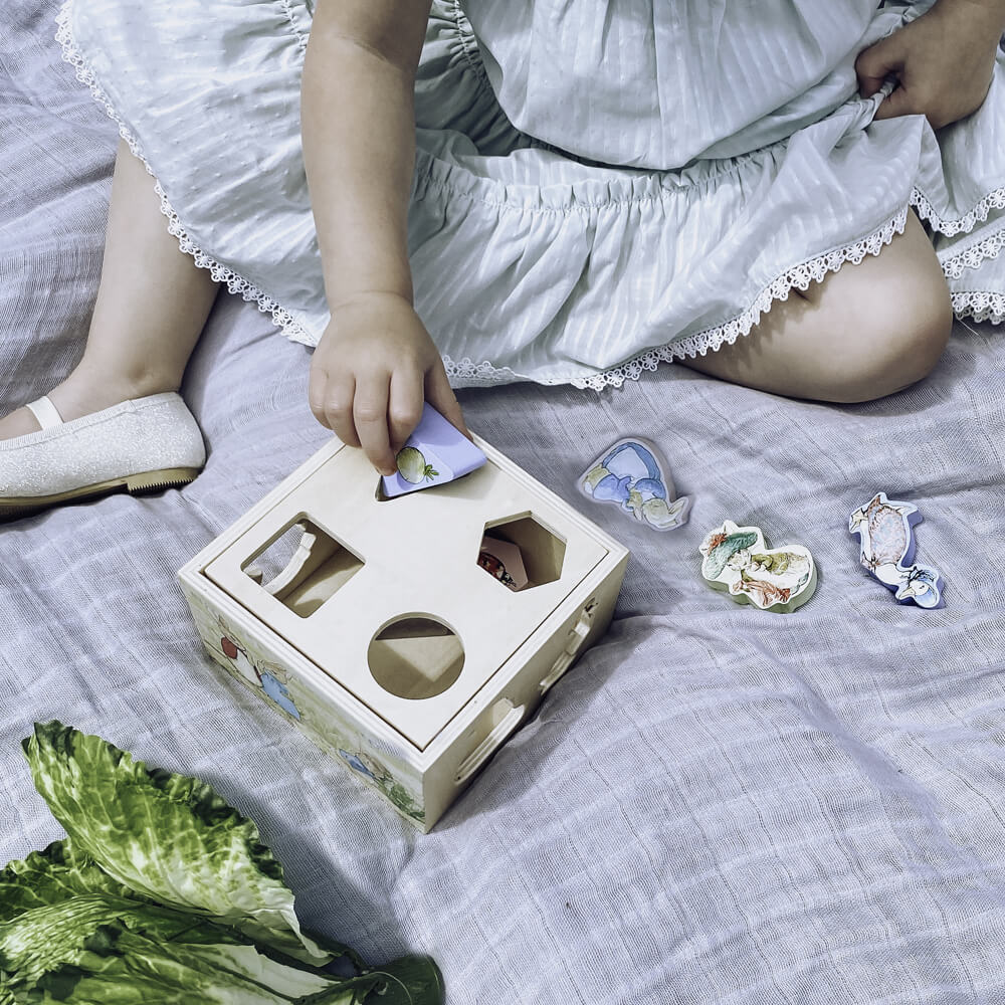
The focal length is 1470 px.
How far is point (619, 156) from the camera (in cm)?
73.5
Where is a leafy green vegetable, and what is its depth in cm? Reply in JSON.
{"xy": [166, 836], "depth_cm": 57.7}
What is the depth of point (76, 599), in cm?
69.7
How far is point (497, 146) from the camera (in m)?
0.786
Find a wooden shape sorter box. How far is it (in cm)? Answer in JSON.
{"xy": [404, 616], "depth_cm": 63.2}
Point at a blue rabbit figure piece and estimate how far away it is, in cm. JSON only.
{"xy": [636, 484], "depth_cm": 75.8}
